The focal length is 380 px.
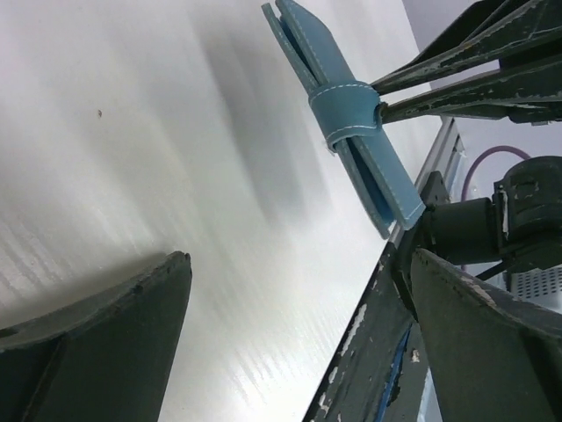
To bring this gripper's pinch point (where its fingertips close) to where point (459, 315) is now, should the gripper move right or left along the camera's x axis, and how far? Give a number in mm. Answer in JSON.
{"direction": "right", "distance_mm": 41}

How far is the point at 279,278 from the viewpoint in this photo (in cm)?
20.2

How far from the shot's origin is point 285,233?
0.698 ft

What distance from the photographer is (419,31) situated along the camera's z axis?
55.1cm

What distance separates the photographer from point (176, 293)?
13.3cm

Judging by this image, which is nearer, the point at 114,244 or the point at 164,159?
the point at 114,244

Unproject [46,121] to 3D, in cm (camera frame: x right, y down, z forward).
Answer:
(-7.6, -2.9, 12.7)

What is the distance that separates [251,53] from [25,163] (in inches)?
5.41

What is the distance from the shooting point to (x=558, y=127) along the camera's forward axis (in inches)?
20.98

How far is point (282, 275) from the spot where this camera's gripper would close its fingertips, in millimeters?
57

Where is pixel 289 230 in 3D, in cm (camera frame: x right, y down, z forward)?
(0.5, 1.1, 21.5)

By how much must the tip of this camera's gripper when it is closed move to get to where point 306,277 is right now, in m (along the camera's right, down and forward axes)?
(0.008, 0.019, 0.071)

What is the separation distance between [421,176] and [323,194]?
0.216 m

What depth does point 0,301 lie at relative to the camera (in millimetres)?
109

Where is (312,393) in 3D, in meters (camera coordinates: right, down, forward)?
(0.017, 0.099, 0.205)

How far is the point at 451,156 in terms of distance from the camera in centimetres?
54.2

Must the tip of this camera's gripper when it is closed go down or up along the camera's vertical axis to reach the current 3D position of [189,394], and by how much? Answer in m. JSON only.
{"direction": "down", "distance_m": 0.052}

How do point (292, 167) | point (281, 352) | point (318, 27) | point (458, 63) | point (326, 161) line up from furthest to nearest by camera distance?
point (326, 161), point (292, 167), point (281, 352), point (318, 27), point (458, 63)

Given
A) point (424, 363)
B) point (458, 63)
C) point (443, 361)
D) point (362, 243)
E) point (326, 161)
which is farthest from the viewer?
point (424, 363)

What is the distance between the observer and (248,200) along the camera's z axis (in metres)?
0.194

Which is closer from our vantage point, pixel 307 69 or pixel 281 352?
pixel 307 69

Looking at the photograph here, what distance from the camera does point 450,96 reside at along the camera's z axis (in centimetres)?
13.8

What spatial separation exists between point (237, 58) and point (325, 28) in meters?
0.065

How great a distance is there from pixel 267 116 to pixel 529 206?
8.82 inches

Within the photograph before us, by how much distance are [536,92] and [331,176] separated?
0.481 ft

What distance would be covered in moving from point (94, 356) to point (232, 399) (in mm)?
97

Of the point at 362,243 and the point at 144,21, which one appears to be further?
the point at 362,243
